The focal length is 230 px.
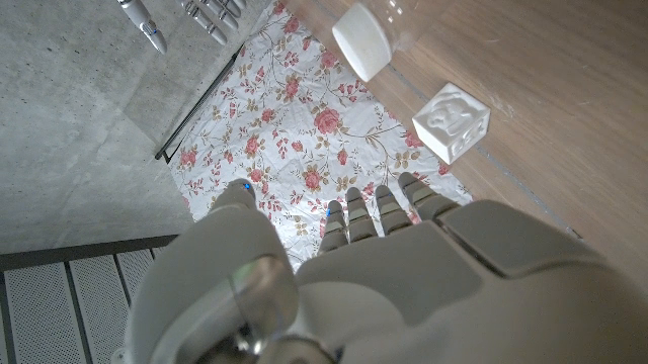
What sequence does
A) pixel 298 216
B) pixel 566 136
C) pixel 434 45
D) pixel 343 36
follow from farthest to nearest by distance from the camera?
pixel 298 216, pixel 434 45, pixel 566 136, pixel 343 36

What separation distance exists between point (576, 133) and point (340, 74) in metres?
0.628

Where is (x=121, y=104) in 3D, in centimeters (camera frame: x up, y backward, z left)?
(29.2, -86.4, 76.1)

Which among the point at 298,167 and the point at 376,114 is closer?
the point at 376,114

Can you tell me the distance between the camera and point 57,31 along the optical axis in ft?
2.104

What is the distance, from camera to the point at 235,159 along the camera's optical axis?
0.869 meters

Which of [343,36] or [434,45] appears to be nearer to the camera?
[343,36]

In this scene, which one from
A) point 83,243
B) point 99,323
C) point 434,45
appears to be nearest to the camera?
point 434,45

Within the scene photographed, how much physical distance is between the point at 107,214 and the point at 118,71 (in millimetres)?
769

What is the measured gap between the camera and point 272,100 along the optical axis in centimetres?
81.8

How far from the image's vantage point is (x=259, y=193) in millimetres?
811

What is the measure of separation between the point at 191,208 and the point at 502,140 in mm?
1038

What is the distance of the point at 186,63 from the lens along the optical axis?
894 millimetres

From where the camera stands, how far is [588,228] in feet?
0.778

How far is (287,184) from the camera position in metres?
0.762

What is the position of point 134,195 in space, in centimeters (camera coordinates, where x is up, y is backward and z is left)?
(-3.9, -120.0, 98.6)

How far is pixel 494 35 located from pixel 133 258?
5.928 ft

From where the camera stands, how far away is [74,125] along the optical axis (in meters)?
0.823

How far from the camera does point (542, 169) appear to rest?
0.742 ft

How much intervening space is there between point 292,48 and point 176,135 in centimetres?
68.0

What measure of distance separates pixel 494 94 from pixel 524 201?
193 millimetres

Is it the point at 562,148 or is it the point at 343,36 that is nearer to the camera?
the point at 343,36

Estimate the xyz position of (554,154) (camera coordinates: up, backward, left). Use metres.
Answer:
(0.027, -0.195, -0.203)
